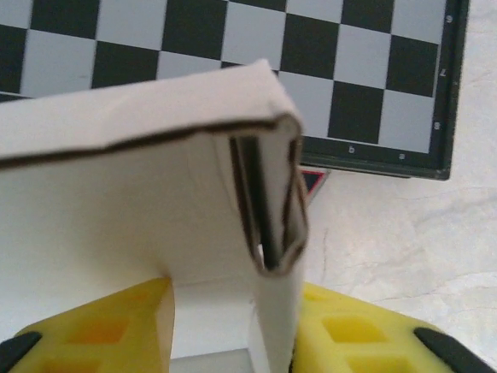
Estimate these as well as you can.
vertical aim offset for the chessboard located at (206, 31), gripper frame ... 5.7 centimeters up
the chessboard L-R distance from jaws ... 1.1 centimeters left
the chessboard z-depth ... 21.7 centimeters
